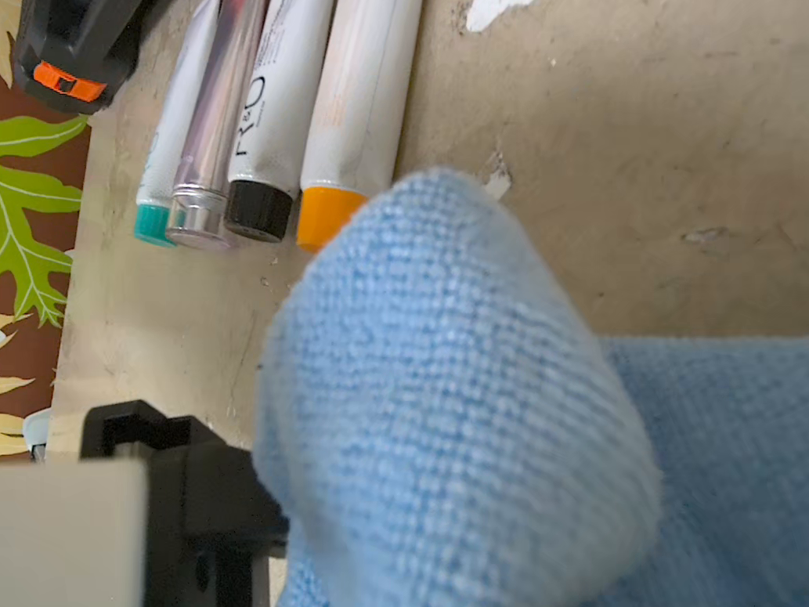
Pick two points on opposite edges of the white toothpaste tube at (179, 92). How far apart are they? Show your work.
Actual size: about 16.0 cm
Edges: (150, 243), (196, 6)
Size in pixels = sqrt((196 - 150)^2 + (243 - 6)^2) = 241 px
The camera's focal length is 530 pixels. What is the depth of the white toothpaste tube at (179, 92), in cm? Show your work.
Distance from the camera = focal length * actual size / size in pixels = 530 * 16.0 / 241 = 35.2 cm
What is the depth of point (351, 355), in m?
0.069
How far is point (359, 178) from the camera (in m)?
0.184
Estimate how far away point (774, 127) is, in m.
0.110
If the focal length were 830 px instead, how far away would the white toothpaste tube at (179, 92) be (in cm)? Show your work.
Distance from the camera = focal length * actual size / size in pixels = 830 * 16.0 / 241 = 55.1 cm
